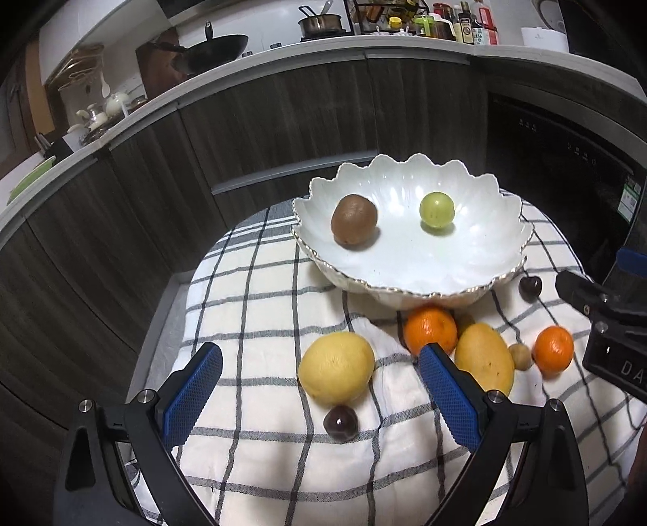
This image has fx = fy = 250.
less depth (the spot at pixel 519,319 vs the lemon at 335,367)	The lemon at 335,367
the checked cloth at 263,307 observed depth	11 inches
lens-to-green grape at 436,209 distance	11 inches
farther from viewpoint the brown kiwi at 354,219 vs the mango at 485,359	The brown kiwi
greater camera distance (the white scalloped bowl at 477,259, the spot at pixel 481,166)	The spot at pixel 481,166
proximity winner the spot at pixel 189,317 vs the spot at pixel 440,308	The spot at pixel 440,308
